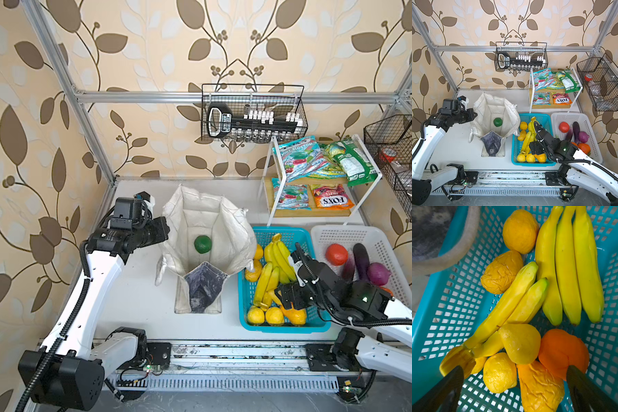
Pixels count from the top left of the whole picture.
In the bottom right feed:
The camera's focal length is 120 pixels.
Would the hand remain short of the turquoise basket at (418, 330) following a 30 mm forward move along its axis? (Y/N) Y.
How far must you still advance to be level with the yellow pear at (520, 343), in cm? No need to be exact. Around 5 cm forward.
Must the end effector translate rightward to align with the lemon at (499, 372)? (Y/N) N.
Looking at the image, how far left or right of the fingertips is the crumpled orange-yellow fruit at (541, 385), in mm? It's 35 mm to the right.
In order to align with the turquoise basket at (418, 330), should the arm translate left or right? Going by the photo, left.
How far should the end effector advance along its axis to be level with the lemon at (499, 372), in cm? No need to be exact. 5 cm or so.
